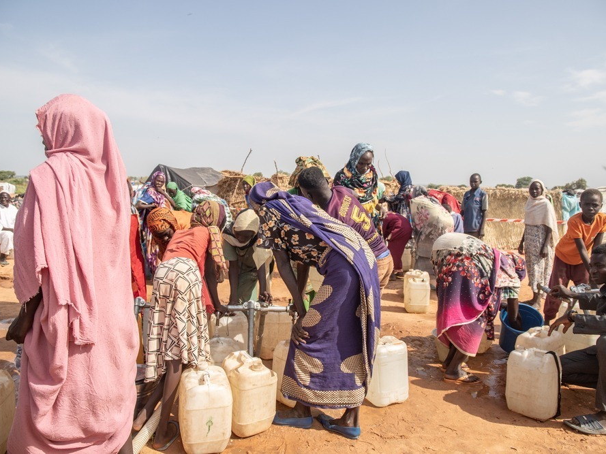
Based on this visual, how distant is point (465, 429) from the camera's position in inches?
139

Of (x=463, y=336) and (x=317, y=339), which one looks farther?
(x=463, y=336)

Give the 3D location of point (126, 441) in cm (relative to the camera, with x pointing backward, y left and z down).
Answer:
(-248, 97, 118)

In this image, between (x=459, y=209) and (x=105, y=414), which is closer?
(x=105, y=414)

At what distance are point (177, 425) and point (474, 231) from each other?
24.5 ft

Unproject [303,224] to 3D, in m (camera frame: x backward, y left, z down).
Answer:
(-3.10, 0.00, -0.02)

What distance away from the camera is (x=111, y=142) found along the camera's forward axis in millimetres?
2316

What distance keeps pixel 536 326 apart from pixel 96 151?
4766mm

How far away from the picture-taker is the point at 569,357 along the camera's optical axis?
13.2 ft

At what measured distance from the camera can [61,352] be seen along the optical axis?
2121 mm

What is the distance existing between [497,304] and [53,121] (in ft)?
13.3

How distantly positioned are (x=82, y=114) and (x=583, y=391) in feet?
15.6

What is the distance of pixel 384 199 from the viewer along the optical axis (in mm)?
10188

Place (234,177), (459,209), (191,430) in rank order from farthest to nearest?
(234,177), (459,209), (191,430)

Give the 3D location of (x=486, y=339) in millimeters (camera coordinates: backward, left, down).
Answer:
(-4981, -2044, 1253)

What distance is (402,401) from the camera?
387cm

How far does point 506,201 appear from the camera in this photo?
1598cm

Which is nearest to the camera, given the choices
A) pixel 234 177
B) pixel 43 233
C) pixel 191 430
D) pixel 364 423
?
pixel 43 233

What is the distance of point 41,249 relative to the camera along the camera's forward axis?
6.63 ft

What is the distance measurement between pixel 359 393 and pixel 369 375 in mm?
151

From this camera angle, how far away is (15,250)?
206cm

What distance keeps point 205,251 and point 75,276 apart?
1.40m

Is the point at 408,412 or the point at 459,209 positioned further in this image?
the point at 459,209
